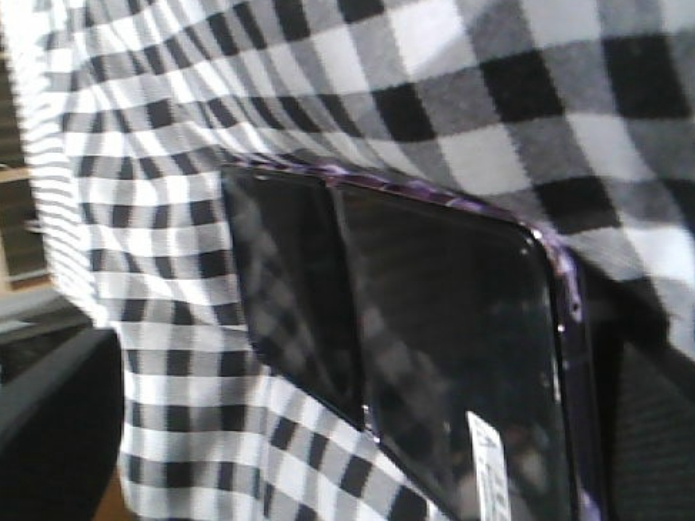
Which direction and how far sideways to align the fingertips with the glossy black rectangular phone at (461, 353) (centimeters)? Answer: Right: 1.8 cm.
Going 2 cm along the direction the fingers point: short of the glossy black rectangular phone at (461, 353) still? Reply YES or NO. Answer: NO.
